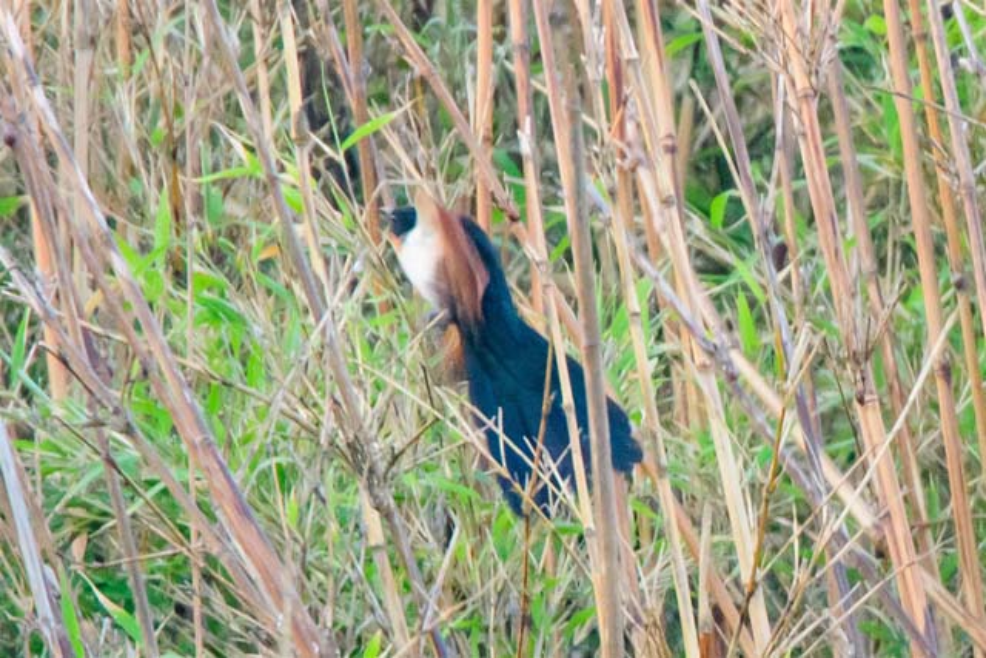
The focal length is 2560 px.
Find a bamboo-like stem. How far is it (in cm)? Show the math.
Location: (878, 308)
Endpoints: (832, 63), (929, 567)
Apparent size = sqrt((929 - 832)**2 + (567 - 63)**2) = 513 px
Actual size ~ 33.6 cm
Depth = focal length * actual size / apparent size = 2560 * 33.6 / 513 = 167.7 cm
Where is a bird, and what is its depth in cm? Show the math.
Location: (501, 355)
Endpoints: (415, 194), (572, 475)
Apparent size = sqrt((572 - 415)**2 + (475 - 194)**2) = 322 px
Actual size ~ 19.8 cm
Depth = focal length * actual size / apparent size = 2560 * 19.8 / 322 = 157.4 cm
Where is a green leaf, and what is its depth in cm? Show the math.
Location: (19, 349)
Endpoints: (11, 387), (26, 308)
Apparent size = sqrt((26 - 11)**2 + (387 - 308)**2) = 80 px
Actual size ~ 5.7 cm
Depth = focal length * actual size / apparent size = 2560 * 5.7 / 80 = 182.4 cm
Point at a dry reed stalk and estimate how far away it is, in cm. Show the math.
Location: (322, 273)
Endpoints: (285, 5), (401, 647)
Apparent size = sqrt((401 - 285)**2 + (647 - 5)**2) = 652 px
Actual size ~ 37.1 cm
Depth = focal length * actual size / apparent size = 2560 * 37.1 / 652 = 145.7 cm
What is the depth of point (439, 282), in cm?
157.6
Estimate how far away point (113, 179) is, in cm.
217.1
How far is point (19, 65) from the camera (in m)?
1.466
